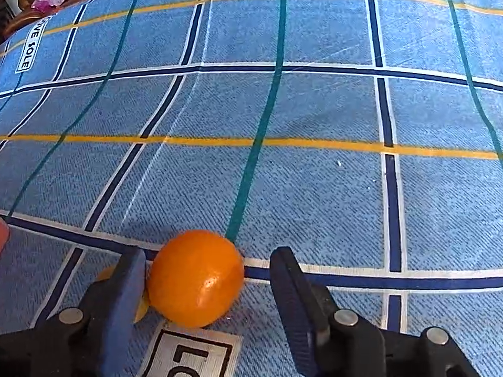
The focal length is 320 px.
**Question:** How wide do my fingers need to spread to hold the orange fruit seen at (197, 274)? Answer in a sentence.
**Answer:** The span of the orange fruit seen at (197, 274) from edge to edge is 3.3 centimetres.

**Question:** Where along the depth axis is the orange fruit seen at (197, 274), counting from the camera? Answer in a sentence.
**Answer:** The z-distance from the camera to the orange fruit seen at (197, 274) is 10.7 centimetres.

